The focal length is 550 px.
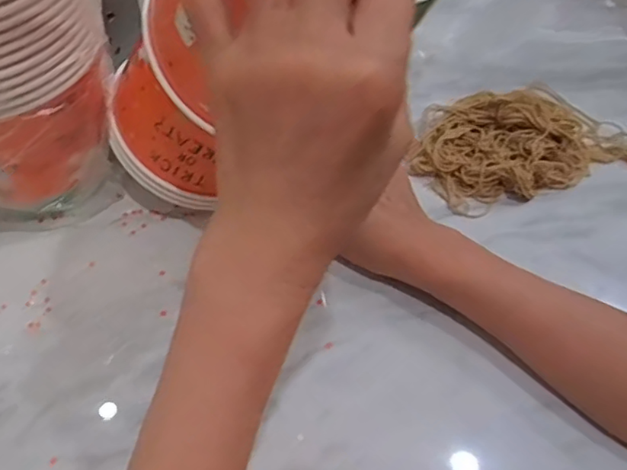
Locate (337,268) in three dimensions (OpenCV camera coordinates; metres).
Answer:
(0.018, 0.028, 0.470)

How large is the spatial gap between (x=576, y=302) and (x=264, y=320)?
27.9cm

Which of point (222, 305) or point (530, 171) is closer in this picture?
point (222, 305)

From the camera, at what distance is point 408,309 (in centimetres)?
45.4

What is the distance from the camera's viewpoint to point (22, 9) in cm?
31.9

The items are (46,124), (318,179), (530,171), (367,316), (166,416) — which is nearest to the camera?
(318,179)

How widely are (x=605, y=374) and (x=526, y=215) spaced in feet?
0.521

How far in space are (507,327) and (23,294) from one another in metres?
0.376

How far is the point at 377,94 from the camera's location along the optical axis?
0.201 metres

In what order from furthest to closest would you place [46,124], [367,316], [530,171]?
[530,171] → [367,316] → [46,124]

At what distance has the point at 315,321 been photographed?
442 mm

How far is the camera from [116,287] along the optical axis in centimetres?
43.9

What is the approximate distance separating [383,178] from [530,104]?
0.352m

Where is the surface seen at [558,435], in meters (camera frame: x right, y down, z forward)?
(0.165, 0.139, 0.412)

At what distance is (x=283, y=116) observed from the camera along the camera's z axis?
0.212 metres

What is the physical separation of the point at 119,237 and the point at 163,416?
26.5 cm

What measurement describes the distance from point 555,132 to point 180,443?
0.446 meters

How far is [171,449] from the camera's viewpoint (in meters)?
0.235

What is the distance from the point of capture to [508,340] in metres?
0.432

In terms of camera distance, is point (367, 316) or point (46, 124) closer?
point (46, 124)

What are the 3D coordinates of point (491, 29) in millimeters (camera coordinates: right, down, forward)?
(190, -226, 651)

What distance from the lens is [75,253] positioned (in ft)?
1.486

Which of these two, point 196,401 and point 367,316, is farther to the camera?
point 367,316
